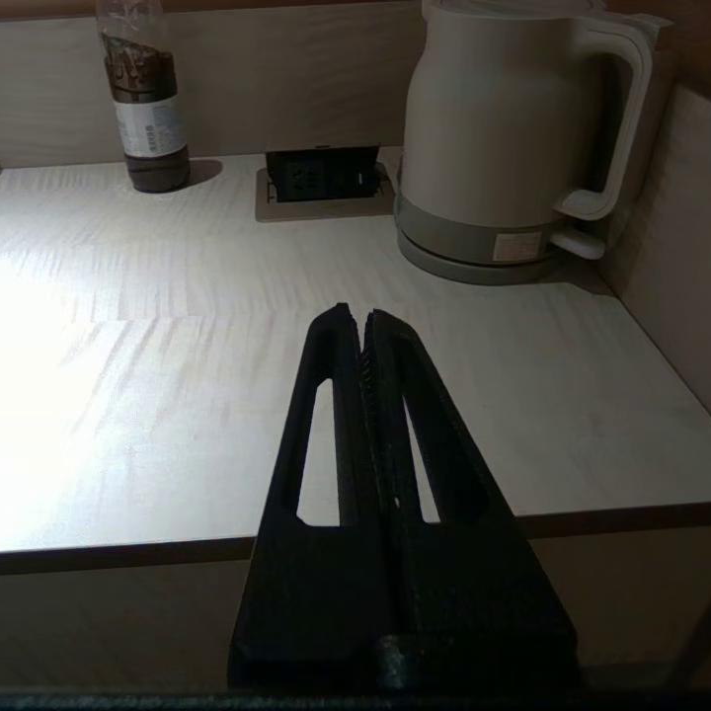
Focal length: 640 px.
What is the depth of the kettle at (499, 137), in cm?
44.9
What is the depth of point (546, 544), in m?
0.342
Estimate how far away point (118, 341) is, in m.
0.456
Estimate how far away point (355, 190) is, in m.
0.628
